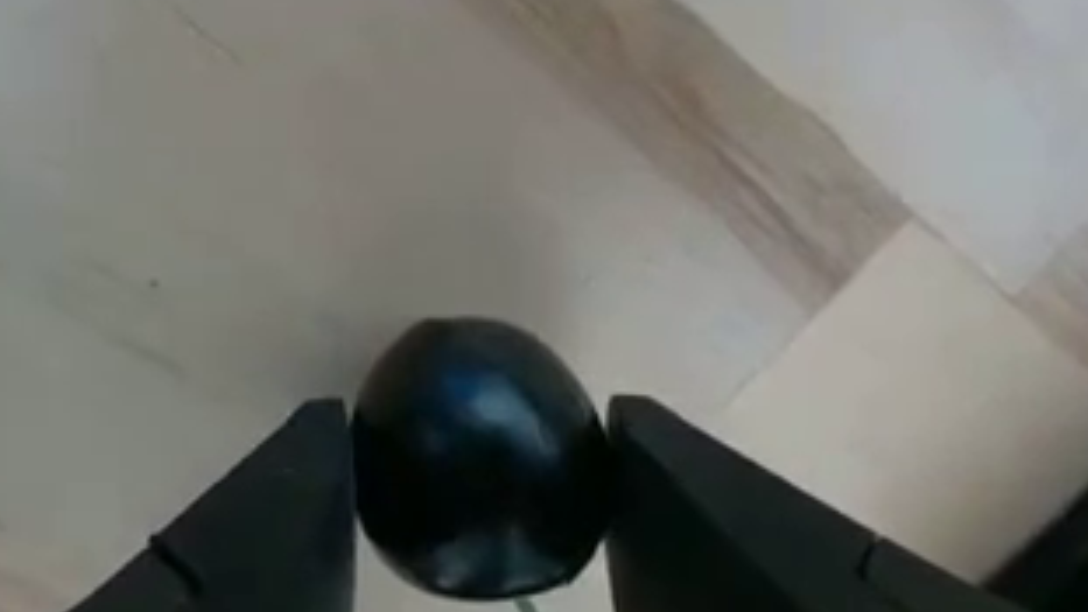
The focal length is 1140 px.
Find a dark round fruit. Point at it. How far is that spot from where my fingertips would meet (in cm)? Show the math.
Where the fingertips would meet: pixel (505, 464), depth ~ 10.9 cm
Dark round fruit: pixel (474, 456), depth ~ 10.0 cm
Ahead = object depth - fingertip depth = 10.0 - 10.9 = -0.9 cm
Right of the fingertips ~ -0.4 cm
Down from the fingertips ~ -0.2 cm
Total distance = sqrt(ahead**2 + right**2 + down**2) = sqrt((-0.9)**2 + (-0.4)**2 + (-0.2)**2) = 1.0 cm
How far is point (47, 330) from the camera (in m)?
0.111
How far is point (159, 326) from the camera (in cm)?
11.2
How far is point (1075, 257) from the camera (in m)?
0.125
